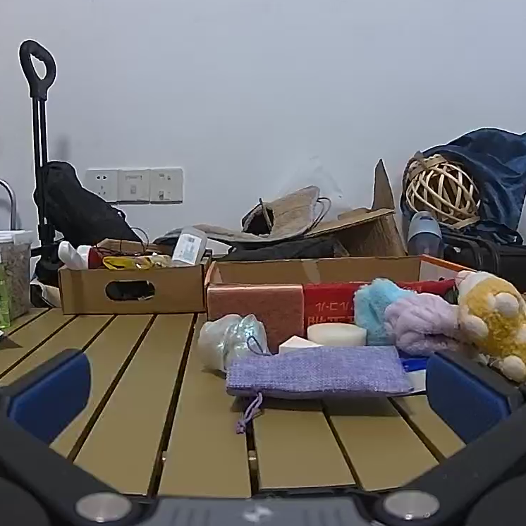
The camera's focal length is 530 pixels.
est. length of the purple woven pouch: 13.4 cm
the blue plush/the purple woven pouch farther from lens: The blue plush
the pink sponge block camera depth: 52.4 cm
